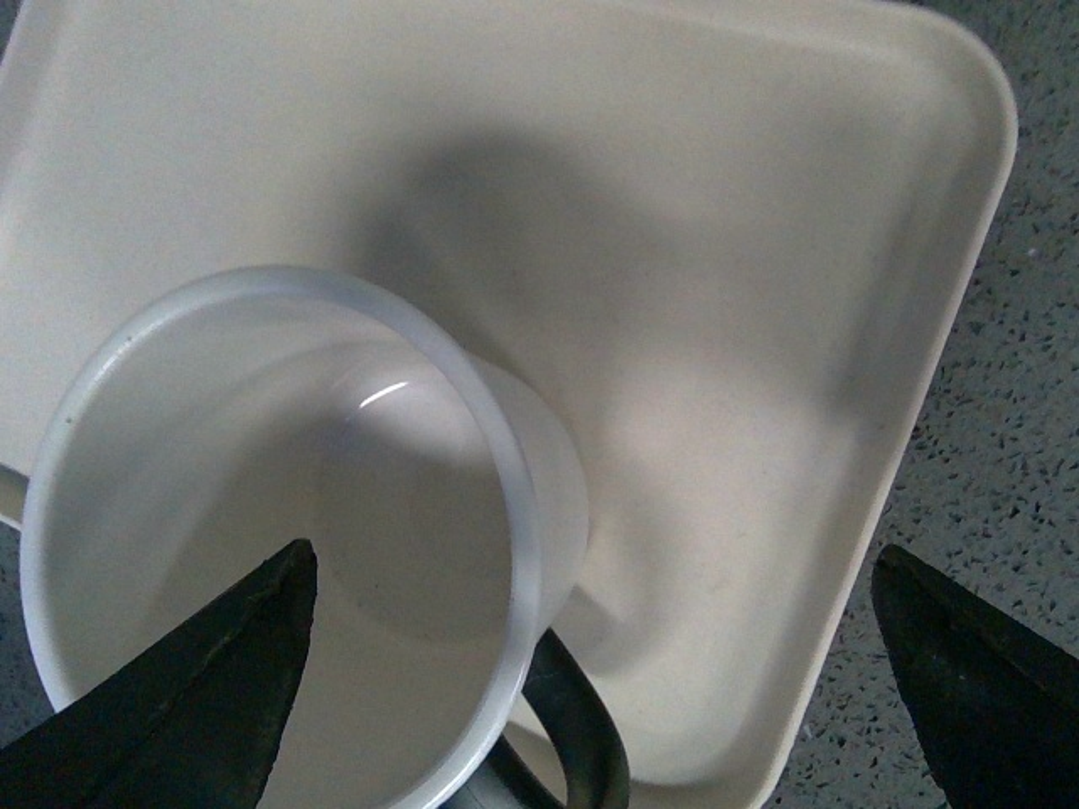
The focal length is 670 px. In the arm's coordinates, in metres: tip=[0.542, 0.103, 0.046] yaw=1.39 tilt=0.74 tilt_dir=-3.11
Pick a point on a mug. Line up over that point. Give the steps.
Mug: pixel (331, 437)
Spot straight below the gripper: (622, 555)
Error right in the image ≈ -0.079 m
Error up in the image ≈ 0.030 m
Image right, in the arm's axes = (cos(yaw), sin(yaw)) = (cos(1.39), sin(1.39)) = (0.180, 0.984)
Image up, in the arm's axes = (-sin(yaw), cos(yaw)) = (-0.984, 0.180)
Move = error right * image right + error up * image up = -0.079 * (0.180, 0.984) + 0.030 * (-0.984, 0.180) = (-0.044, -0.072) m
New position = tip + move = (0.542, 0.103) + (-0.044, -0.072) = (0.498, 0.031) m
Distance to move = sqrt((-0.044)^2 + (-0.072)^2) = 0.084 m
Lined up already (within 0.02 m)? 0.084 >= 0.02, so no
